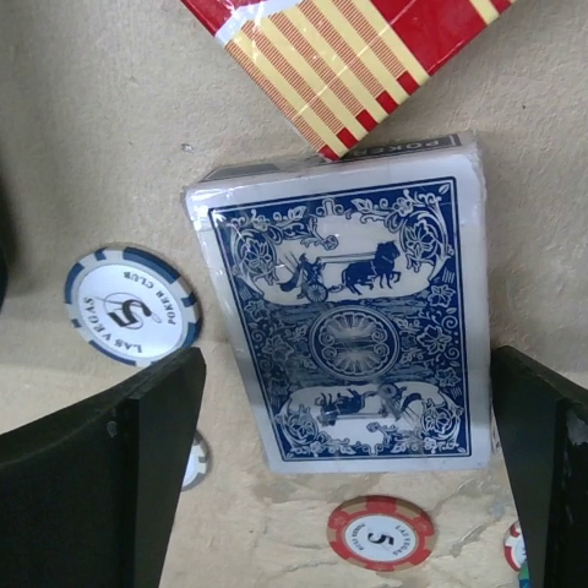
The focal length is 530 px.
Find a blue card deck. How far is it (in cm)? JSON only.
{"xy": [343, 244], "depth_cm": 12.0}
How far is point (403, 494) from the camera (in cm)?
18.6
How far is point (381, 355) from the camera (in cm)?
13.4
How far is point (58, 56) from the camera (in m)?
0.123
